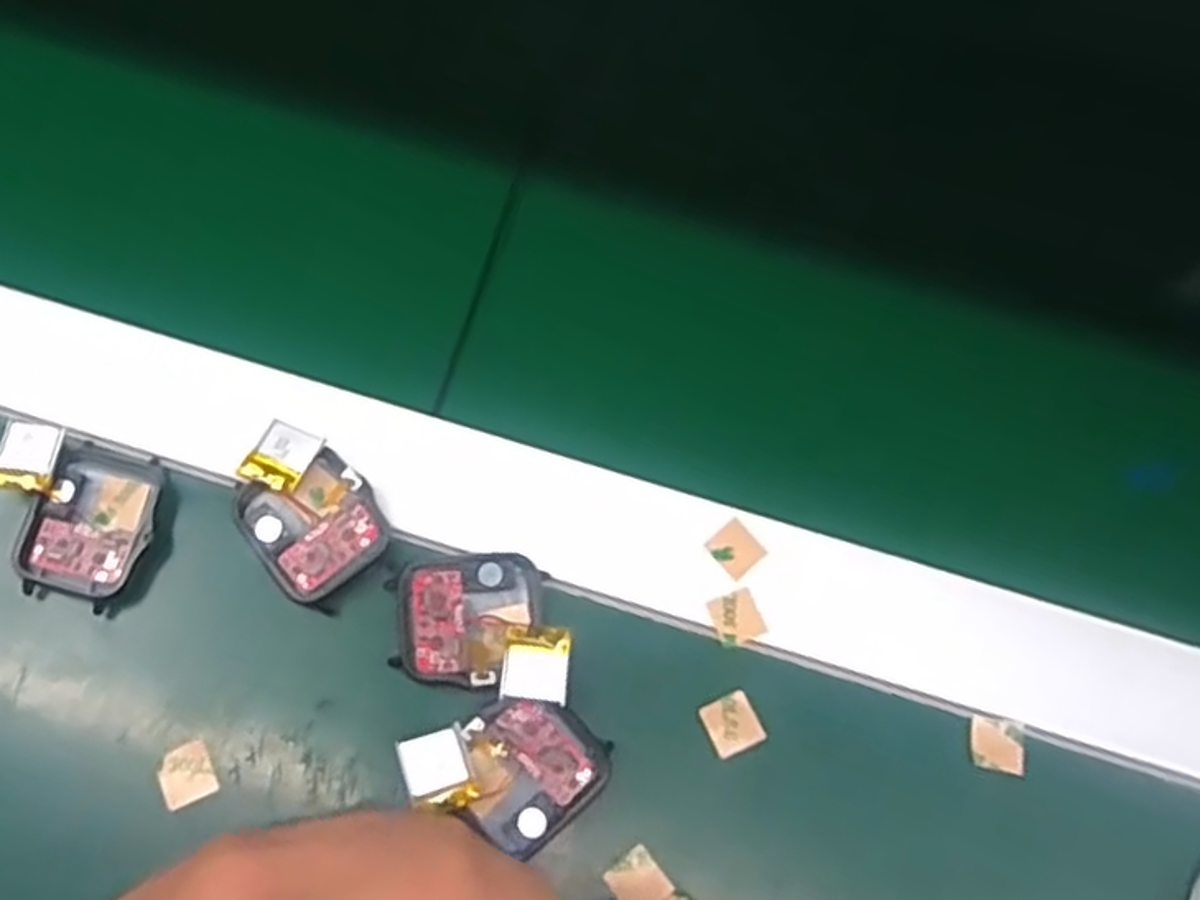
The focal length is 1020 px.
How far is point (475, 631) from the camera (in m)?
0.29
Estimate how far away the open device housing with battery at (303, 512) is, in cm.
31.2
